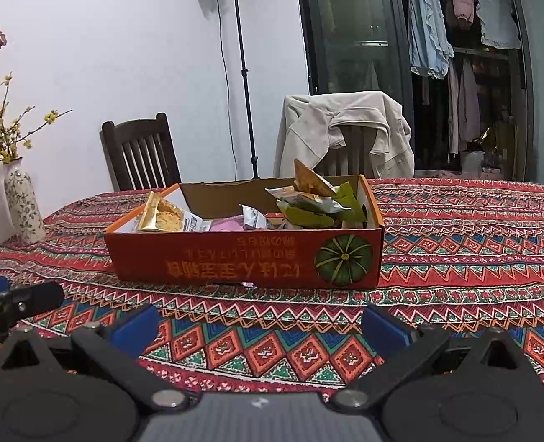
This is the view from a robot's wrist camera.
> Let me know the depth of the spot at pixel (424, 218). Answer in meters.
approx. 0.479 m
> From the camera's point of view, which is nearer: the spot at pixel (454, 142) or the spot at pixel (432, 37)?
the spot at pixel (432, 37)
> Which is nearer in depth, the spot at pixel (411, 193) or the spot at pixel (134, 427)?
the spot at pixel (134, 427)
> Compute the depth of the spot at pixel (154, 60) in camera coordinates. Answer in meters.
approx. 1.198 m
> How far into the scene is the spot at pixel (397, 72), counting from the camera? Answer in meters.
approx. 1.788 m
